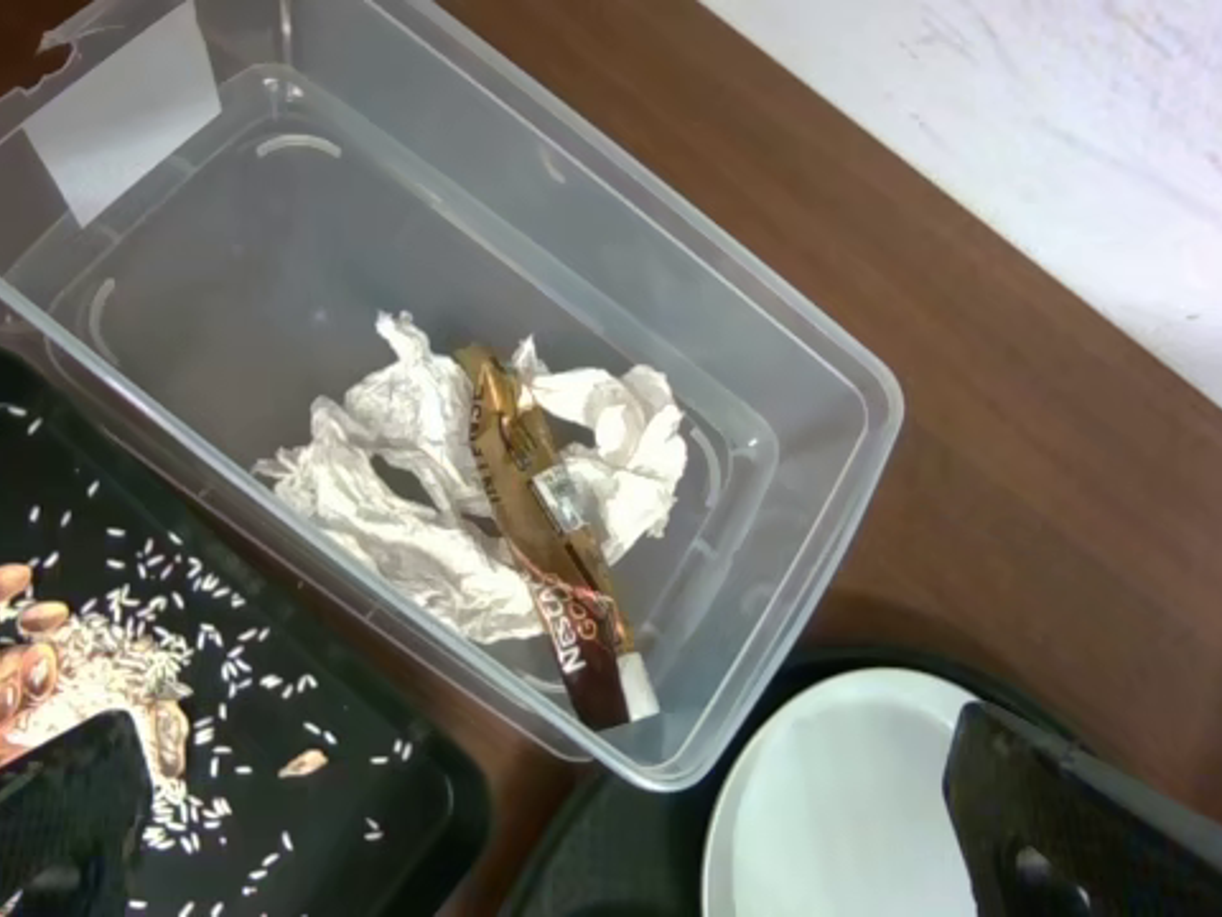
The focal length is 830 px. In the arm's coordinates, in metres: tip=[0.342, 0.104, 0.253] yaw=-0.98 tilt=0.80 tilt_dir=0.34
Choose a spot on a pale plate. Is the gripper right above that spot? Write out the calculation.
Pale plate: pixel (833, 841)
Going straight down, the gripper lands at: (392, 730)
Offset right in the picture ≈ 0.198 m
Offset up in the picture ≈ -0.046 m
Picture right, in the arm's axes = (cos(yaw), sin(yaw)) = (cos(-0.98), sin(-0.98)) = (0.557, -0.830)
Picture up, in the arm's axes = (-sin(yaw), cos(yaw)) = (0.830, 0.557)
Move = offset right × picture right + offset up × picture up = 0.198 × (0.557, -0.830) + (-0.046) × (0.830, 0.557) = (0.072, -0.190) m
Target = tip + move = (0.342, 0.104) + (0.072, -0.190) = (0.414, -0.086) m
Length of the move = √(0.072² + (-0.190)²) = 0.203 m
Lined up (within 0.02 m)? 0.203 ≥ 0.02, so no
